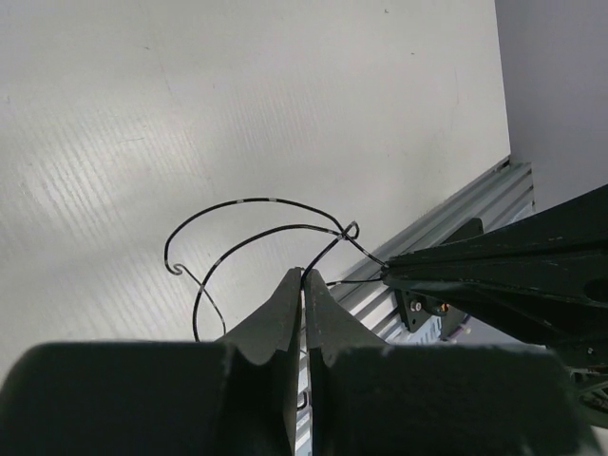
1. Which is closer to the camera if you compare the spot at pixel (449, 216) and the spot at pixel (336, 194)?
The spot at pixel (336, 194).
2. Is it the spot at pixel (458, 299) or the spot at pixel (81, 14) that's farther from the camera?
The spot at pixel (81, 14).
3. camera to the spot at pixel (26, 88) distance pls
20.1 cm.
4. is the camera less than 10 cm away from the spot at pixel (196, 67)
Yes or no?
No.
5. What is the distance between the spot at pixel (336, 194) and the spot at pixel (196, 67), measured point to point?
16.4 cm.
